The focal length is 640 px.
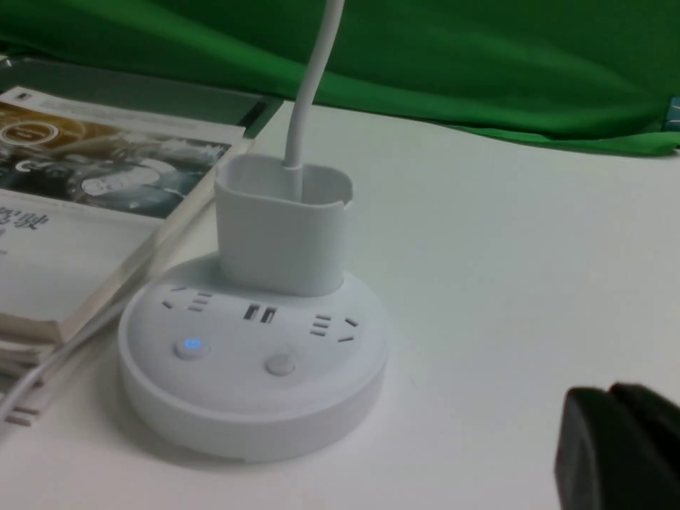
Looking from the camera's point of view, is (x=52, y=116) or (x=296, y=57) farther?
(x=296, y=57)

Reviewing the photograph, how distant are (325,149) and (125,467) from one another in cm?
32.9

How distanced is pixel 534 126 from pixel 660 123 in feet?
0.36

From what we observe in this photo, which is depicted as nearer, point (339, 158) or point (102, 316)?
point (102, 316)

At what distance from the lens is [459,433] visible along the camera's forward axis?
0.31 meters

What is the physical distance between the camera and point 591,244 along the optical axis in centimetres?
46.4

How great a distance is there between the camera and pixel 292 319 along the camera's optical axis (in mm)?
325

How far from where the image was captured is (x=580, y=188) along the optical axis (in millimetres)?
531

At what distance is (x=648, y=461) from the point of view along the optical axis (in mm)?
89

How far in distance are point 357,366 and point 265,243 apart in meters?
0.08

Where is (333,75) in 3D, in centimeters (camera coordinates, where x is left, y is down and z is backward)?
(0.6, -16.6, -59.4)

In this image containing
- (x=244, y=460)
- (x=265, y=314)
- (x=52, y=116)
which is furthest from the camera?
(x=52, y=116)

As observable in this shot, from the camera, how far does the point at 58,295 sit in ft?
1.05

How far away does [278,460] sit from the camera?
0.29 metres

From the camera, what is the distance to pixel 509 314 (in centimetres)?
38.9

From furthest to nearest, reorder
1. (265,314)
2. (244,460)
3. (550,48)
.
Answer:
(550,48) > (265,314) > (244,460)

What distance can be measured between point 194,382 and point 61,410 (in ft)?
0.22

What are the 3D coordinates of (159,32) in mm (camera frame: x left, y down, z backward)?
(154, -189, -556)

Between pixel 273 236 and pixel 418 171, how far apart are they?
0.755ft

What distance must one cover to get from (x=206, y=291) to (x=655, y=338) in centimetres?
26.6

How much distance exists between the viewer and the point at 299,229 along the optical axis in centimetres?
32.3

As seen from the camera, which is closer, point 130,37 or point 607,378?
point 607,378

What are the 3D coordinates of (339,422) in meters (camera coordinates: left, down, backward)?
(0.000, 0.076, -0.292)
